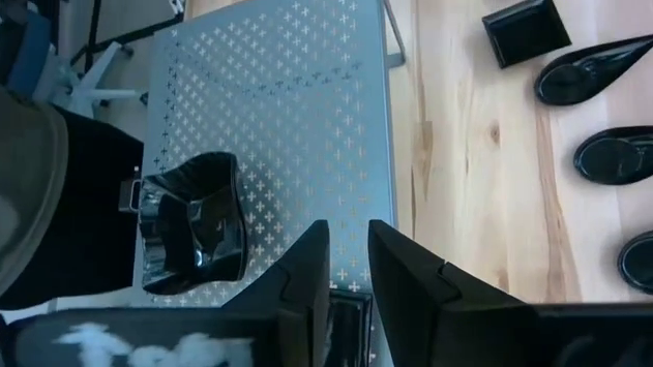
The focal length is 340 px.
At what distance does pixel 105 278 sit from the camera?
2.470 feet

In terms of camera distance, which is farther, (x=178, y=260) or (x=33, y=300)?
(x=33, y=300)

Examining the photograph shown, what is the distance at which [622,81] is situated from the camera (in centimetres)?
30.4

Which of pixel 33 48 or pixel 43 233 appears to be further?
pixel 33 48

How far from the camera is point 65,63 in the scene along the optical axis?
2050 millimetres

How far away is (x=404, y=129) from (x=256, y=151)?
7.27 inches

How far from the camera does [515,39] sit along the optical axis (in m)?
0.333

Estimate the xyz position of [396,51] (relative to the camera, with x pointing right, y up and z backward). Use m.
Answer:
(0.082, 0.155, -0.392)

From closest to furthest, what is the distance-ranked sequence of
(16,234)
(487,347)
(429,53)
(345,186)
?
(487,347) → (345,186) → (429,53) → (16,234)

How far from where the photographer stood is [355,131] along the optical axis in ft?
0.756

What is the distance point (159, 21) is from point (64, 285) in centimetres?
170.4

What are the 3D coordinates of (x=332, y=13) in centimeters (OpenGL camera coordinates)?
(0.5, 12.9, -25.3)

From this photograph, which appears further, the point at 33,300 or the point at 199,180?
the point at 33,300

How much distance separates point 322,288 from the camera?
76 mm

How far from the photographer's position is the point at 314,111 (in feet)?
0.808

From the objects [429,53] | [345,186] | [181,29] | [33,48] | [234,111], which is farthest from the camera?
[33,48]

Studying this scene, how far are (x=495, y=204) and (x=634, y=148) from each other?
4.59 inches

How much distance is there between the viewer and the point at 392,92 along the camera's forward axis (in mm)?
387

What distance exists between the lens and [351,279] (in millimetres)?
217

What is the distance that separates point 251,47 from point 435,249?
0.847ft

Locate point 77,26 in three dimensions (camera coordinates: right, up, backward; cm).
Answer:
(-167.4, 105.5, -220.3)

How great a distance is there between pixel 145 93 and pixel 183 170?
5.951 feet
